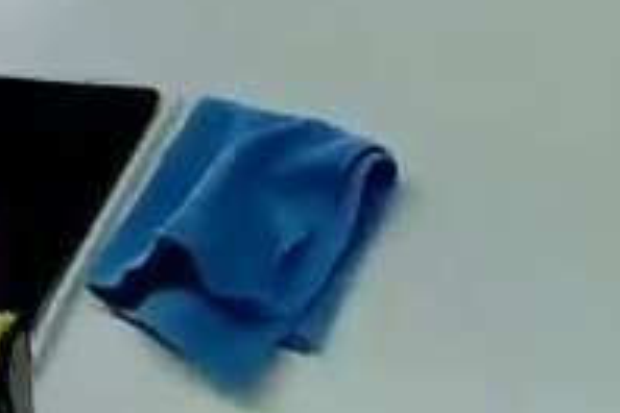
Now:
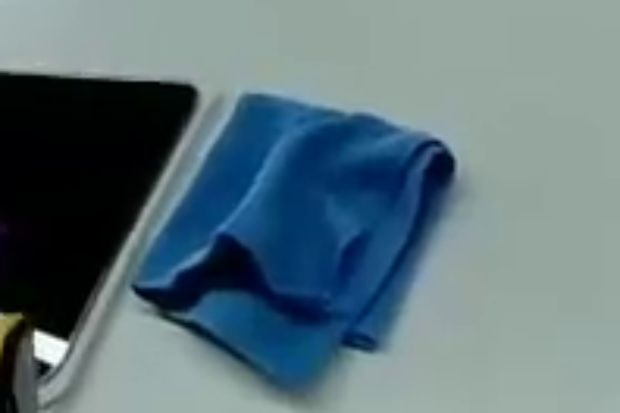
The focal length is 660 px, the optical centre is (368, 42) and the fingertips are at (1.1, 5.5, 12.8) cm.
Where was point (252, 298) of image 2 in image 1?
[193, 299]
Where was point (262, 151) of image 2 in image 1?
[210, 155]
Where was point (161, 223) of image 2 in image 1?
[116, 224]
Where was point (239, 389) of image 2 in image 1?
[184, 387]
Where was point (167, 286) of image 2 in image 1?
[115, 285]
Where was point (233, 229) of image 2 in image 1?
[172, 232]
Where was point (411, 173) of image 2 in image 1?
[352, 179]
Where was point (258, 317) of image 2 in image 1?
[198, 317]
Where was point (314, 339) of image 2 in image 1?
[252, 340]
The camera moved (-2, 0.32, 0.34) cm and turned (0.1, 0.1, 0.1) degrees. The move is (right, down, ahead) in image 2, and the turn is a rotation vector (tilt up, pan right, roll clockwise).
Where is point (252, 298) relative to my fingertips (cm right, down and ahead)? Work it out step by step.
In image 1: (193, 299)
Lens distortion: too large to triangulate
Estimated depth ≈ 19.6 cm
Right of the camera ≈ -3.7 cm
Down from the camera ≈ 8.2 cm
Offset = (right, down, depth) − fingertips = (-3.7, 8.2, 19.6) − (1.1, 5.5, 12.8) = (-4.8, 2.7, 6.8) cm
Between the fingers? no
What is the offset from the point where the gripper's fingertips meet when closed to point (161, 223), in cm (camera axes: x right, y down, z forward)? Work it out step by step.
In image 1: (116, 224)
Lens distortion: too large to triangulate
Estimated depth ≈ 24.2 cm
Right of the camera ≈ -8.1 cm
Down from the camera ≈ 7.1 cm
Offset = (right, down, depth) − fingertips = (-8.1, 7.1, 24.2) − (1.1, 5.5, 12.8) = (-9.2, 1.6, 11.4) cm
Between the fingers? no
